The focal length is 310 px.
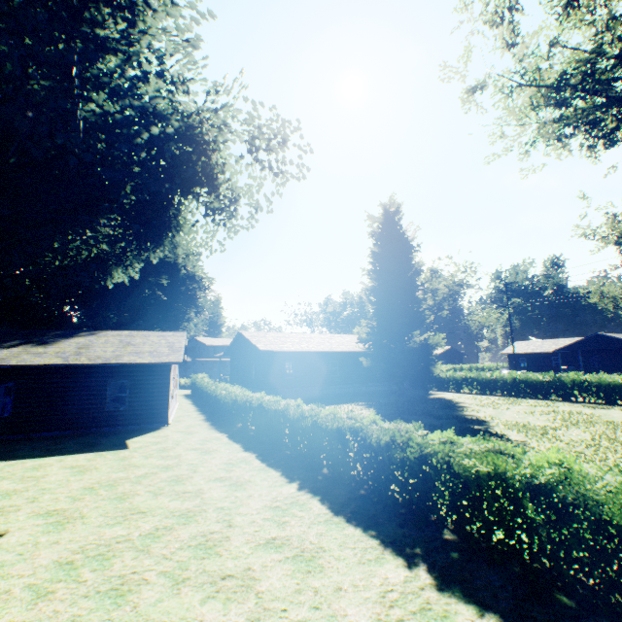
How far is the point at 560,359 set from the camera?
46.6 meters

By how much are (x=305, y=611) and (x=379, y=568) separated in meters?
1.51

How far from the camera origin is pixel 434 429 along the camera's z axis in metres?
15.4

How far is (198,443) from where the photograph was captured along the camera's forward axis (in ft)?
44.7

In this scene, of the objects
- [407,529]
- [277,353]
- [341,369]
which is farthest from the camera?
[341,369]

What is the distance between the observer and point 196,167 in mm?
15617

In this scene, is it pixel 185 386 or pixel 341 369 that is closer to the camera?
pixel 341 369

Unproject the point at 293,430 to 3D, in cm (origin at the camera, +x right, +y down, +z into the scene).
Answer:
(-66, 436, 1139)

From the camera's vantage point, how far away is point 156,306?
114 ft

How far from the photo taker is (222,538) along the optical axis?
6172 mm

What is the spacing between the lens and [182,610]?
173 inches

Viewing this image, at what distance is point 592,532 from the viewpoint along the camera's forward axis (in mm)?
4078

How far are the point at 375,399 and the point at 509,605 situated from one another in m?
24.0

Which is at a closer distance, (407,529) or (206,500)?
(407,529)

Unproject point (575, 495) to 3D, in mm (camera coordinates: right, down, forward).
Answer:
(3606, 2508, 4234)

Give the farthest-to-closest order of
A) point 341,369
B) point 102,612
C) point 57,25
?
point 341,369
point 57,25
point 102,612

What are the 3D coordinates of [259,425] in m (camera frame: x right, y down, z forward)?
(-2.38, 5.22, 14.22)

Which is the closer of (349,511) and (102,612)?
(102,612)

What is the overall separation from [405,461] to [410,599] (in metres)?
3.52

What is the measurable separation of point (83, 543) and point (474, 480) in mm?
7549

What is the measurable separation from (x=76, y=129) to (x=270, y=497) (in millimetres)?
11378

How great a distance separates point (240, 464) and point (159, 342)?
1231 cm

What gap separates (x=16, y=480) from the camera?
31.4ft
